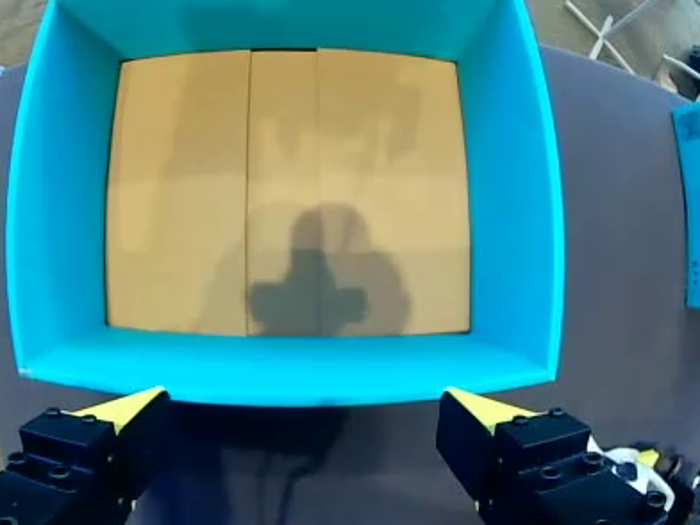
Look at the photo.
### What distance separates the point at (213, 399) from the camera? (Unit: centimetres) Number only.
19.8

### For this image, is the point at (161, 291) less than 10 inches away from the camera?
nope

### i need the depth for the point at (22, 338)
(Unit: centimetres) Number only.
18.2

